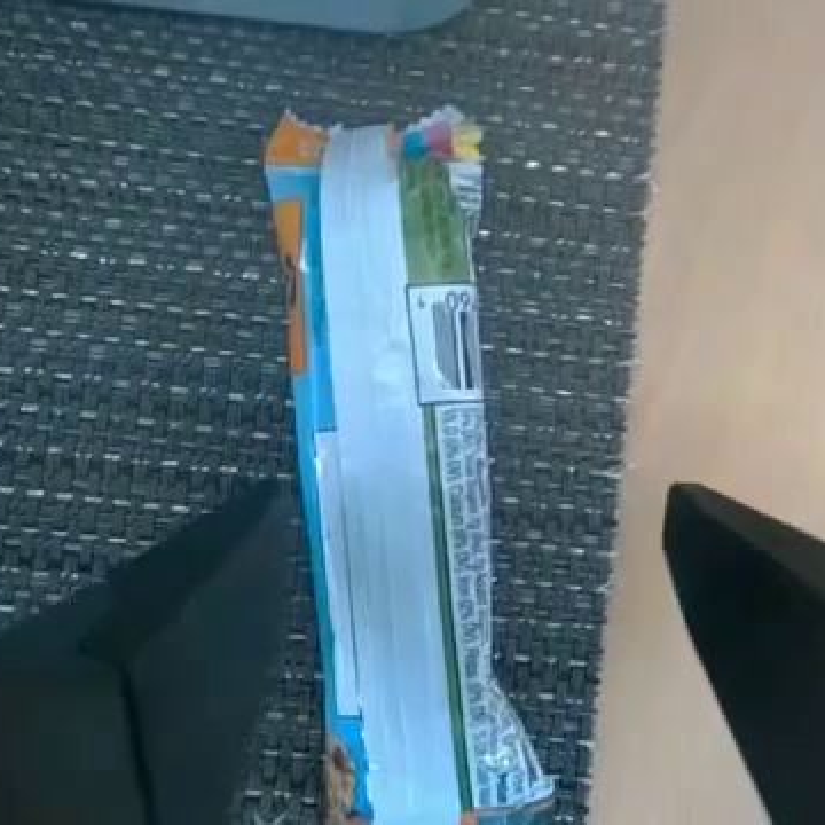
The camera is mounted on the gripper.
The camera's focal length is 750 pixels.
> to reach the silver bar seen at column 390, row 461 do the jaws go right? True or false?
false
> What's the approach distance from the fingertips to the silver bar seen at column 390, row 461, in cm?
The silver bar seen at column 390, row 461 is 1.1 centimeters ahead.
